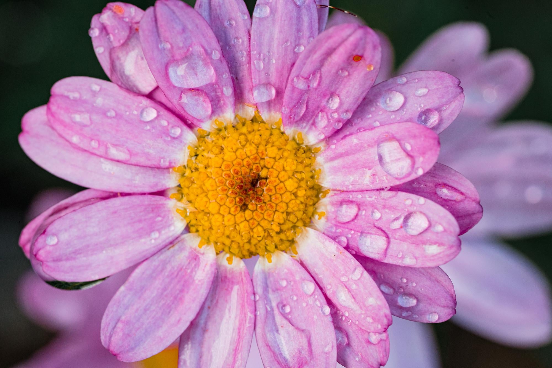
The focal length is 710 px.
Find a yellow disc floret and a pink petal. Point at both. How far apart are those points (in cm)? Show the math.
Yellow disc floret: pixel (248, 188), depth: about 6.6 cm
Pink petal: pixel (86, 161), depth: about 6.3 cm
Offset across the image: about 1.4 cm
Depth offset = 6.6 - 6.3 = 0.3 cm
Distance = sqrt(offset across the image^2 + depth offset^2) = sqrt(1.4^2 + 0.3^2) = 1.4 cm
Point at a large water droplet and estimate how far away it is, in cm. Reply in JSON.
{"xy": [192, 69], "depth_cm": 6.0}
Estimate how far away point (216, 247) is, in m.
0.067
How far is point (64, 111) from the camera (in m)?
0.060
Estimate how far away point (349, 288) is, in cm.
6.1
